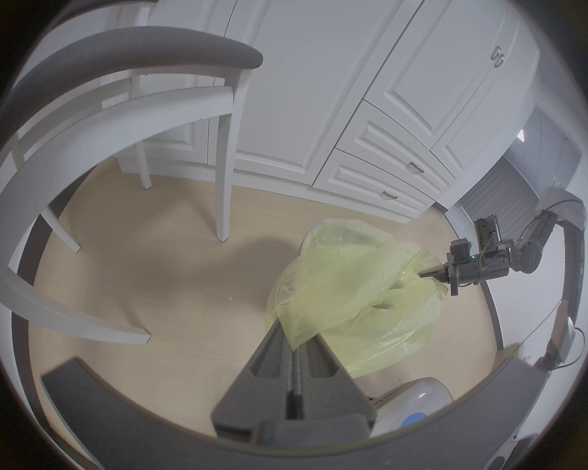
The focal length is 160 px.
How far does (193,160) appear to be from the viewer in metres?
0.458

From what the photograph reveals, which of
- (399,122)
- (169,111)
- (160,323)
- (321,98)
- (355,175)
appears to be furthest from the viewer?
(355,175)

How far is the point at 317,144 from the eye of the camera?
1.569ft

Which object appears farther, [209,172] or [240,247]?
[209,172]

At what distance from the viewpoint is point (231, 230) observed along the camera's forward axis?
477 millimetres

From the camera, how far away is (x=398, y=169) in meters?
0.567

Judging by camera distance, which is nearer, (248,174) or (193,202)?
(193,202)

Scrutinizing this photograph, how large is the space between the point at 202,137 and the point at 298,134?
300 mm

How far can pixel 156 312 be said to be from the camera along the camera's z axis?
274 mm

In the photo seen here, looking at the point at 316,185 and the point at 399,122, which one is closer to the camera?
the point at 399,122

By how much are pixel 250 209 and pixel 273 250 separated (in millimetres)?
178

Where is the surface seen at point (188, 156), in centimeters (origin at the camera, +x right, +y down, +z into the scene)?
(-35.8, -26.7, 44.2)

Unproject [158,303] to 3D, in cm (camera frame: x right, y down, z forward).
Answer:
(-32.3, 16.1, 28.8)

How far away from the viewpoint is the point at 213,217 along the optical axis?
18.92 inches

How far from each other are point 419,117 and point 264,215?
667 millimetres

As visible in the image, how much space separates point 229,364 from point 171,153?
0.644 m

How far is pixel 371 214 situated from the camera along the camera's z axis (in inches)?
32.89

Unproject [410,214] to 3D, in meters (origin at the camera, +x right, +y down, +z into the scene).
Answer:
(0.735, -0.136, 0.861)

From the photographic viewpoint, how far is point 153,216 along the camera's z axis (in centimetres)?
39.4

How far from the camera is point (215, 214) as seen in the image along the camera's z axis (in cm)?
49.0

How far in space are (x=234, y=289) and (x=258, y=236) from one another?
18.5 centimetres

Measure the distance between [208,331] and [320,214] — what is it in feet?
1.912

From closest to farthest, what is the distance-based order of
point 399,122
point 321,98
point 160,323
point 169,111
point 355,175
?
point 169,111
point 160,323
point 321,98
point 399,122
point 355,175
